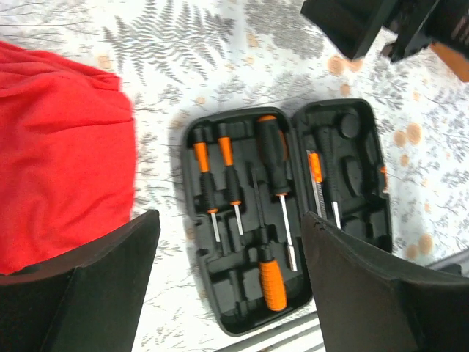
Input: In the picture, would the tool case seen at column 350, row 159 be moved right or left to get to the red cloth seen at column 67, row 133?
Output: Left.
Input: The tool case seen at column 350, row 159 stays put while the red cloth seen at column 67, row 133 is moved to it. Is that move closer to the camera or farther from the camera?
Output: Farther.
